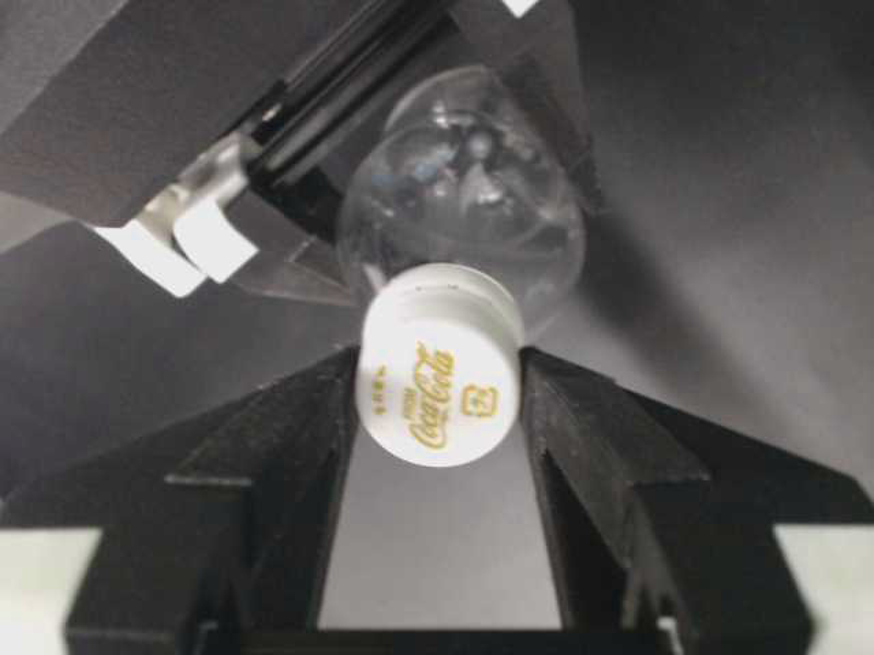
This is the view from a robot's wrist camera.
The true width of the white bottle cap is 3 centimeters.
